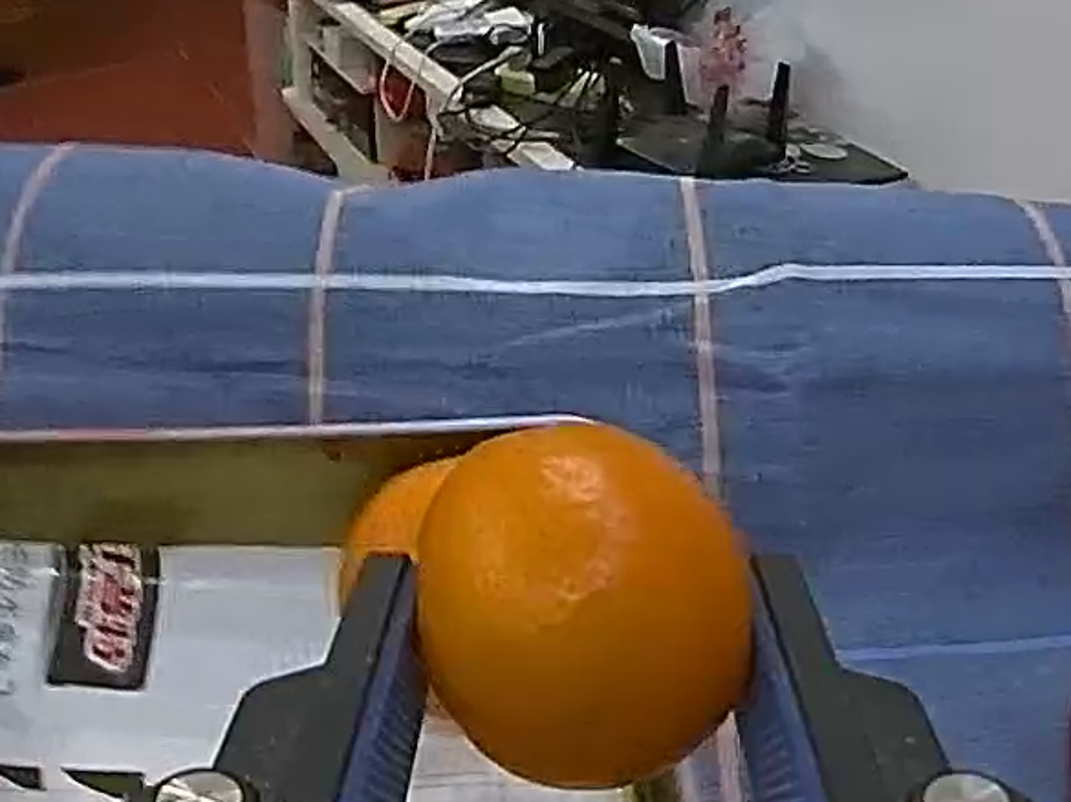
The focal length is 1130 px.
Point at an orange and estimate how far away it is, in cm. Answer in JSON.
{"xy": [586, 603], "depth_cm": 10.0}
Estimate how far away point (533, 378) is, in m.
0.25
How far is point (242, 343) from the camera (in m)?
0.26
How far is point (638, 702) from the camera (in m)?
0.10
